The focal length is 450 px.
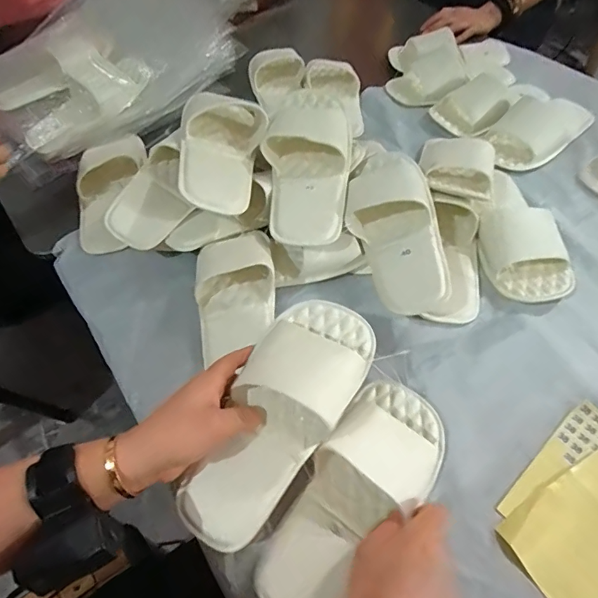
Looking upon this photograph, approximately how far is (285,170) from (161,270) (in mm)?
211

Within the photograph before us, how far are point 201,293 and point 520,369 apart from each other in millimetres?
370

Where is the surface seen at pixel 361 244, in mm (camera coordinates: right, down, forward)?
(78, -69, 563)

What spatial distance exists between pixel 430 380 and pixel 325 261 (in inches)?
7.27

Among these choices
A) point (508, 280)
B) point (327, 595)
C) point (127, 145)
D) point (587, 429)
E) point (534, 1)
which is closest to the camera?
point (327, 595)

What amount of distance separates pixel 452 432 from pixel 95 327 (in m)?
0.424

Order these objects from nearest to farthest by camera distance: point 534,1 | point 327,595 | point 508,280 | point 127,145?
1. point 327,595
2. point 508,280
3. point 127,145
4. point 534,1

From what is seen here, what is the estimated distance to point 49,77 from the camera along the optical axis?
2.621 ft

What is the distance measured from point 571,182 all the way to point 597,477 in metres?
0.439

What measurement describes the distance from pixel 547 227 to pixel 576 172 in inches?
6.93

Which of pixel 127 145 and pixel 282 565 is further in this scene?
pixel 127 145

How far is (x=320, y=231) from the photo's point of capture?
0.520 m

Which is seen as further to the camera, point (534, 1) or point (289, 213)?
point (534, 1)

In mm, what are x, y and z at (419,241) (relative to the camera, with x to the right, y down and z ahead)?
(139, -66, 521)

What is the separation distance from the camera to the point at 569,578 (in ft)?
1.260

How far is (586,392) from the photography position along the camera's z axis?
0.482 metres

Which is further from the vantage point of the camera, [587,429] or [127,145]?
[127,145]

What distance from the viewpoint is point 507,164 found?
698 mm

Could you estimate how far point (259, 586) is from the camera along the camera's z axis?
1.209ft

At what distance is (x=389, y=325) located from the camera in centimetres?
53.2

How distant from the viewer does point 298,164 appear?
59.9 centimetres

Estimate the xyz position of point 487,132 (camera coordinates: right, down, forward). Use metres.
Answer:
(0.301, -0.267, 0.725)

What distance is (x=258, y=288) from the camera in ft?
1.755
